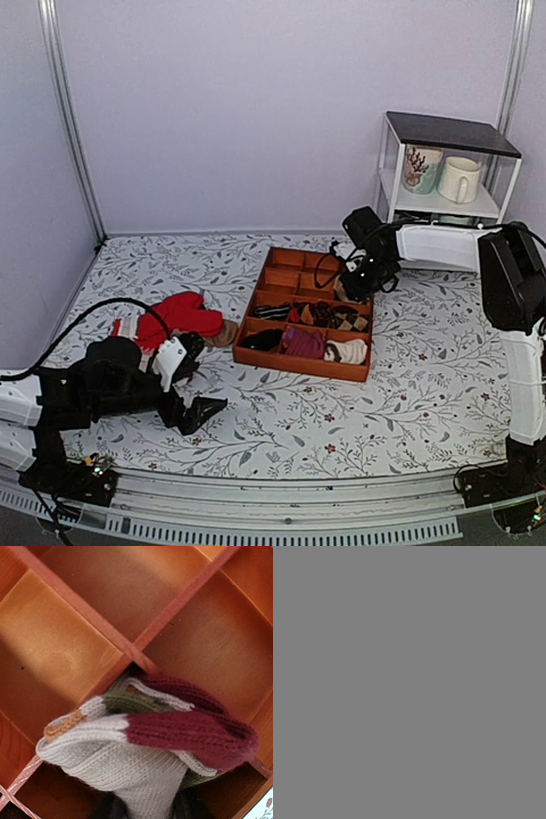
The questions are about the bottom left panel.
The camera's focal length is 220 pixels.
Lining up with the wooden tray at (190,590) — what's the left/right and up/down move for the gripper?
Shift 1 centimetre right and 8 centimetres up.
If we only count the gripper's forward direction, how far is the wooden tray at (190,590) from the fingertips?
That'd be 2 centimetres.
